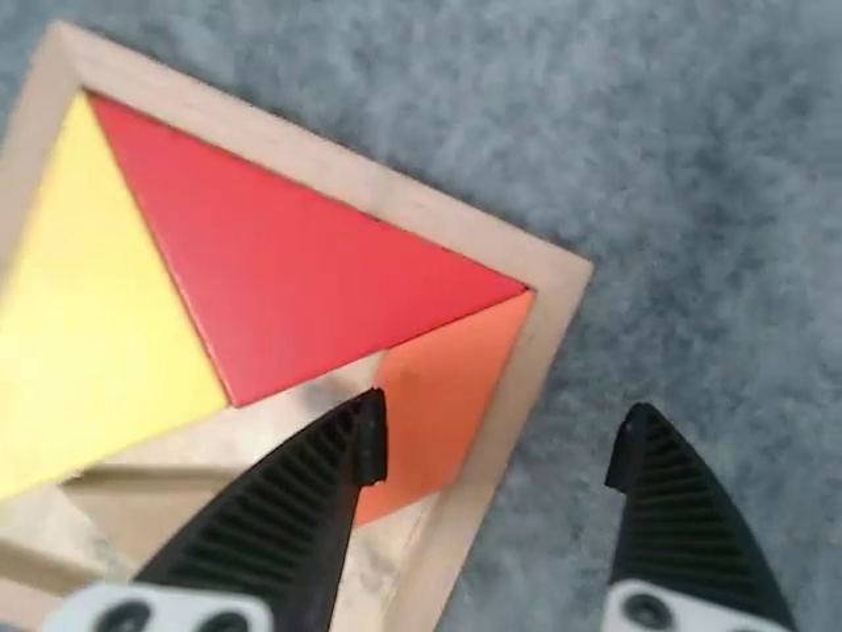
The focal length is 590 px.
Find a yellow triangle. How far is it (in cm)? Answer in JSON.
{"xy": [107, 369], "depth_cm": 12.6}
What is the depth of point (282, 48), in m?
0.13
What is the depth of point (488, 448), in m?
0.14
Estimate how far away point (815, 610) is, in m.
0.16
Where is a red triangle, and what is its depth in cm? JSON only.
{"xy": [299, 286], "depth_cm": 12.9}
